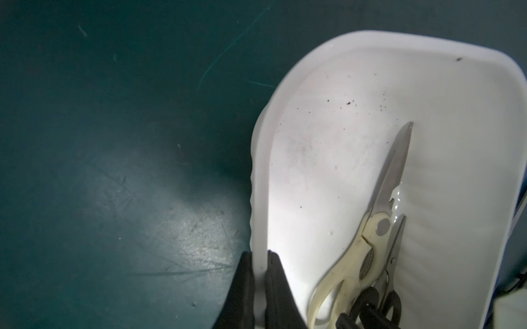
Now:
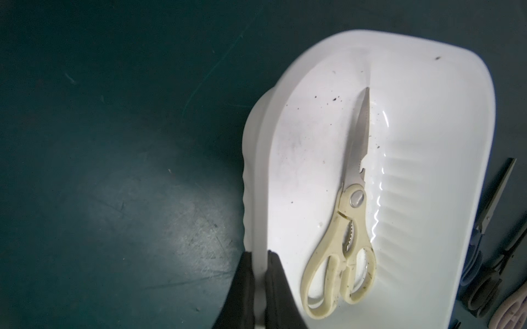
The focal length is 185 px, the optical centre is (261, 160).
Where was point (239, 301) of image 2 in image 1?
on the gripper
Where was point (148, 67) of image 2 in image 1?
[166, 30]
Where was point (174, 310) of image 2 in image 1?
[168, 303]
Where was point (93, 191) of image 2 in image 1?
[94, 159]
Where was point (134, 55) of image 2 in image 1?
[153, 15]
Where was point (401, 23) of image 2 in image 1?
[433, 17]
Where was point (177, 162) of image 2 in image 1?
[187, 137]
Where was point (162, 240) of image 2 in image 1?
[163, 222]
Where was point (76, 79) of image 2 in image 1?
[89, 33]
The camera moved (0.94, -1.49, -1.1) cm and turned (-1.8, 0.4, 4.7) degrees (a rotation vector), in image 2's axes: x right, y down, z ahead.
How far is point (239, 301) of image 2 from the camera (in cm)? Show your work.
Same point in image 1: it moves with the camera, so can't triangulate
Estimated depth ≈ 6.5 cm
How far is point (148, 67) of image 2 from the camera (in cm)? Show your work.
Same point in image 1: (166, 30)
Lens distortion: small, but non-square pixels can throw off triangulation
Estimated depth ≈ 11.5 cm
